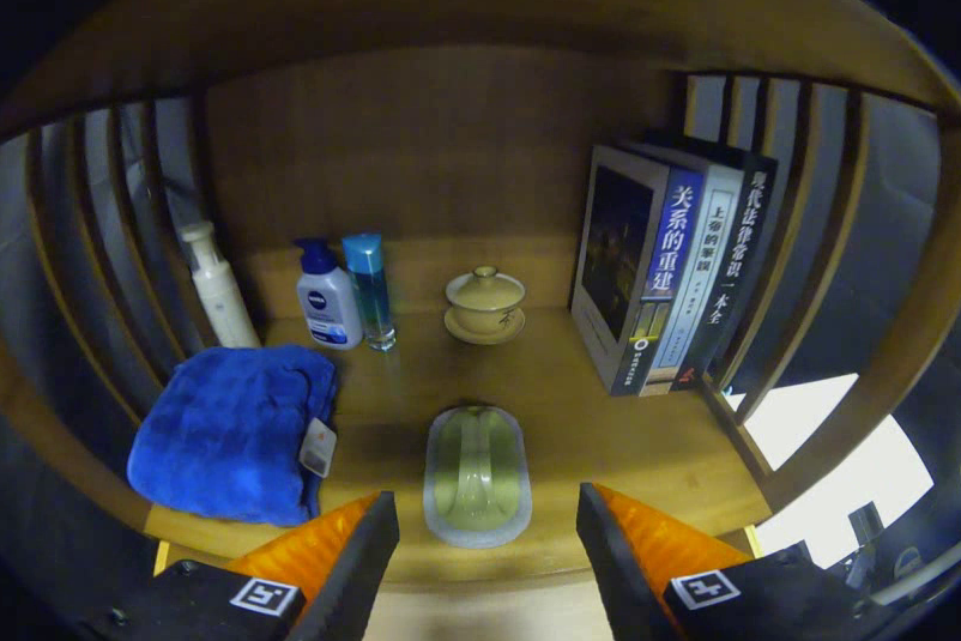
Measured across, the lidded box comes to eight centimetres.
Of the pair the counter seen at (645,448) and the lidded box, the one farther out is the counter.
